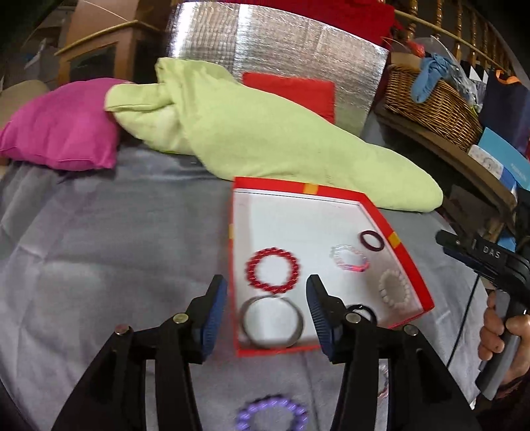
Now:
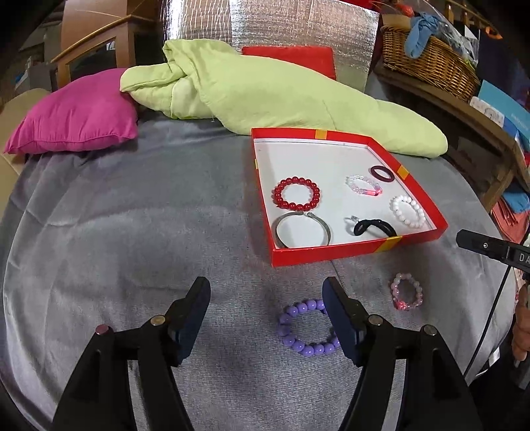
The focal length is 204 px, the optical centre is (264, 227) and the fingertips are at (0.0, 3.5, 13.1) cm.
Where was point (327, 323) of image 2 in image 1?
[291, 415]
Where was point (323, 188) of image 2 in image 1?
[303, 263]
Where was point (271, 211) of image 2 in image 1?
[242, 291]
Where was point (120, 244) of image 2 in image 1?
[83, 302]
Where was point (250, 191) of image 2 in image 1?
[223, 258]
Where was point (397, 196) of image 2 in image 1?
[385, 271]
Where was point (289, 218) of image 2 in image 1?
[261, 301]
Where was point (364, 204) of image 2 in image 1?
[347, 283]
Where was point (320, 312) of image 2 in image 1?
[284, 407]
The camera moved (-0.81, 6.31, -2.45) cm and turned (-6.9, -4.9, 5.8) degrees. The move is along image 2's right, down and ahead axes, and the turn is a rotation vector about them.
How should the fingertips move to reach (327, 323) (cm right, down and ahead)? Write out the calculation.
Same point in image 1: (291, 415)
Lens distortion: too large to triangulate
Estimated depth ≈ 16.1 cm
Right of the camera ≈ 5.6 cm
Down from the camera ≈ 8.5 cm
From the fingertips = (right, down, depth) - fingertips = (5.6, 8.5, 16.1) - (0.0, 3.5, 13.1) = (5.6, 5.0, 3.0) cm
Between the fingers? no
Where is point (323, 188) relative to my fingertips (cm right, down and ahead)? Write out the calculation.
Same point in image 1: (303, 263)
Lens distortion: small
With the camera's turn undone = (303, 263) rotated by (6.9, 4.9, -5.8) degrees = (323, 234)
Disparity in y = 234 - 188 = 46 px
Pixels from centre = 234 - 227 = 7 px
Depth = (focal length * move down - pixels from centre * move ahead) / disparity = (204 * 6.31 - 7 * (-2.45)) / 46 = (1287.24 - (-17.15)) / 46 = 1304.39 / 46 = 28.4 cm
Right of the camera ≈ 8.5 cm
Down from the camera ≈ -5.6 cm
From the fingertips = (right, down, depth) - fingertips = (8.5, -5.6, 28.4) - (0.0, 3.5, 13.1) = (8.5, -9.1, 15.3) cm
Between the fingers? no
